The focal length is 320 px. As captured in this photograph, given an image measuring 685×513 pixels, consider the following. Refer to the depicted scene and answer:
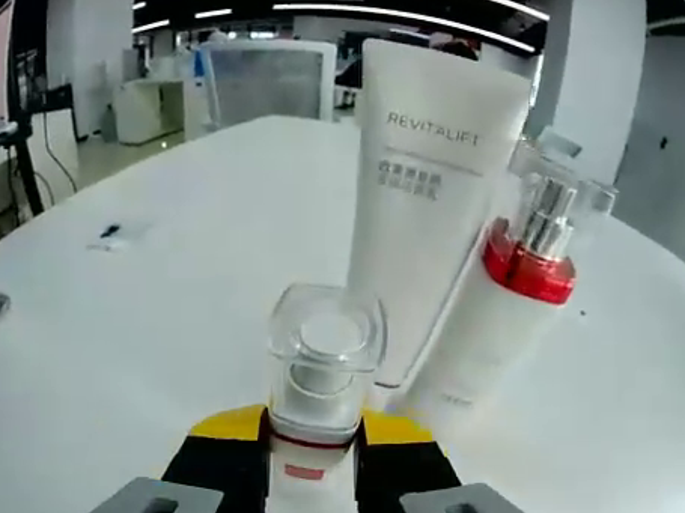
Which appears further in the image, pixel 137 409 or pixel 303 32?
pixel 303 32

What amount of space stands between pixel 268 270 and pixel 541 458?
270mm

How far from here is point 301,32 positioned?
457.2 cm

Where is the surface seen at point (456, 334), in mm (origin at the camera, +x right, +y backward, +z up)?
(49, -125, -32)

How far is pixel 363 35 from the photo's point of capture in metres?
4.247

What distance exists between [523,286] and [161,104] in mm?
3781

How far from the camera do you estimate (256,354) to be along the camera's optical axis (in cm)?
20.2

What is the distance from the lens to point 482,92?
87mm

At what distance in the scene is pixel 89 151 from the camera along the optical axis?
2.683m

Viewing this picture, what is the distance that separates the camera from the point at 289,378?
78 millimetres

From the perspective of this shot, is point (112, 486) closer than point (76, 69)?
Yes

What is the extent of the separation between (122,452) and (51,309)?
0.157 m

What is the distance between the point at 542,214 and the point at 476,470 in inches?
6.05

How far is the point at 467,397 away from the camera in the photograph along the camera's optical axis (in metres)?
0.133

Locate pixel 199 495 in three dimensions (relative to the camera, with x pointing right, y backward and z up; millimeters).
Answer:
(-29, -48, -51)

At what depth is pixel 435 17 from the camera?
4407mm

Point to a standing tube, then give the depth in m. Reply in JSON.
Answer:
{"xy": [423, 211], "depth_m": 0.107}

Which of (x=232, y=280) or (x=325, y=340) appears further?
(x=232, y=280)
